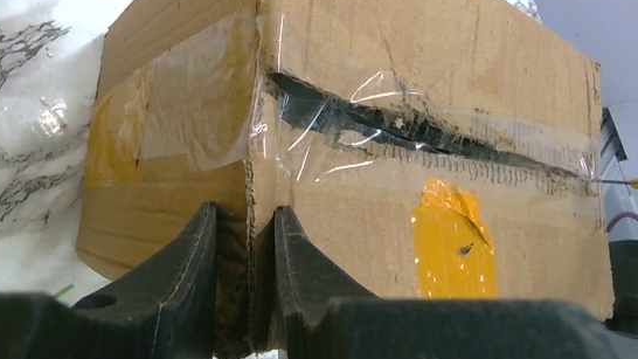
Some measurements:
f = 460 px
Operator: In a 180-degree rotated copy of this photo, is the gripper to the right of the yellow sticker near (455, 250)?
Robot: yes
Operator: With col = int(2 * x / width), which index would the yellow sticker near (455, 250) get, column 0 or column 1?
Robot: column 1
